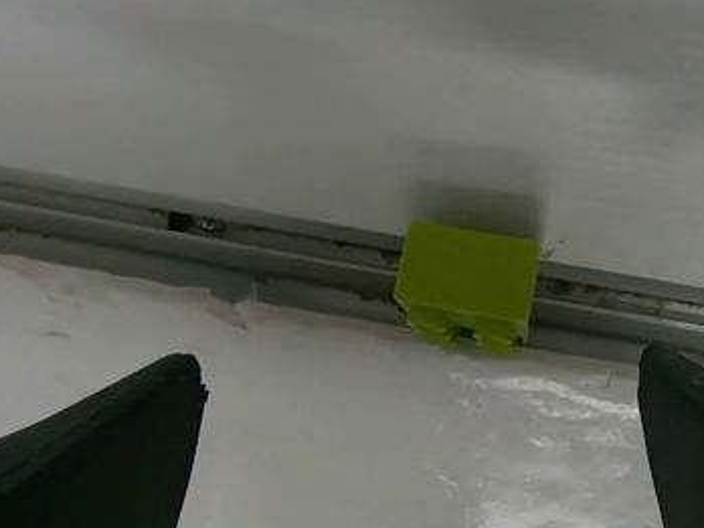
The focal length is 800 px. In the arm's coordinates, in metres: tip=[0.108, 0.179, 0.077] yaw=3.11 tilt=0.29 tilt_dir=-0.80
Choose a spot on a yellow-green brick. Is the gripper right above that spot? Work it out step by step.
Yellow-green brick: pixel (468, 282)
Where the gripper would land: (467, 220)
Gap right in the image: about 0.001 m
Gap up in the image: about -0.011 m
Image right, in the arm's axes = (cos(yaw), sin(yaw)) = (cos(3.11), sin(3.11)) = (-1.000, 0.032)
Image up, in the arm's axes = (-sin(yaw), cos(yaw)) = (-0.032, -1.000)
Move = gap right * image right + gap up * image up = 0.001 * (-1.000, 0.032) + (-0.011) * (-0.032, -1.000) = (-0.001, 0.011) m
New position = tip + move = (0.108, 0.179) + (-0.001, 0.011) = (0.107, 0.190) m
Distance to move = sqrt((-0.001)^2 + 0.011^2) = 0.011 m
Lined up (within 0.02 m)? 0.011 < 0.02, so yes
